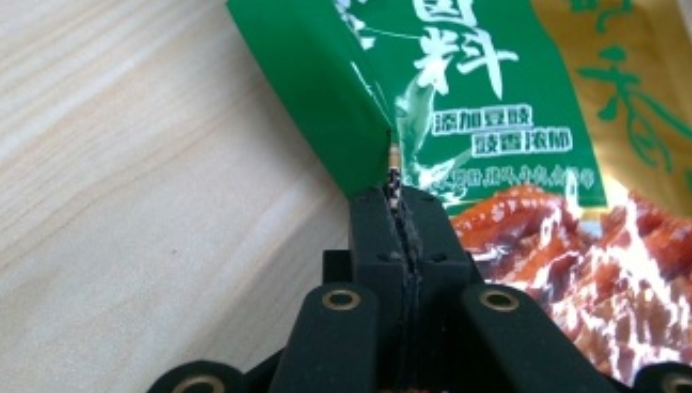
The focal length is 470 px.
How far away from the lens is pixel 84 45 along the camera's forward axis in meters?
0.137

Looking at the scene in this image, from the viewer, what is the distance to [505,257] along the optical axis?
0.105m

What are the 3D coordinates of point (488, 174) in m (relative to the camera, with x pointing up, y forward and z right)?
(0.006, 0.117, 0.036)

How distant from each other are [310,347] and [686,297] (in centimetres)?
9.5

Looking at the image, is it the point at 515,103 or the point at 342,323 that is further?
the point at 515,103

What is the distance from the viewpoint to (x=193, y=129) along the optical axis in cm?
12.9

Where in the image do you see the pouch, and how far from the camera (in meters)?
[475,69], 0.126 meters

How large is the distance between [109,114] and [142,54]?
22 mm

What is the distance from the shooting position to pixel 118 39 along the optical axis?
13.9cm

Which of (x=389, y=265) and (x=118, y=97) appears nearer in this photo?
(x=389, y=265)

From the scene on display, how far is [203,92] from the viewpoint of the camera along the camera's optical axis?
13.4cm

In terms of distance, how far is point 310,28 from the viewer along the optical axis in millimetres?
107

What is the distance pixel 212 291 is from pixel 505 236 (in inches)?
2.77

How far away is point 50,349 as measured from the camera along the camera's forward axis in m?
0.101

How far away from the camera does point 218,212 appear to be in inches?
4.69

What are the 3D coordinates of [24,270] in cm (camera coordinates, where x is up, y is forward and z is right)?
(-1.7, 10.8, -7.5)

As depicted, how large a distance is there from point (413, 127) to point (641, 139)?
0.070 meters

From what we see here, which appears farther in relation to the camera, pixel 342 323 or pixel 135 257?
pixel 135 257
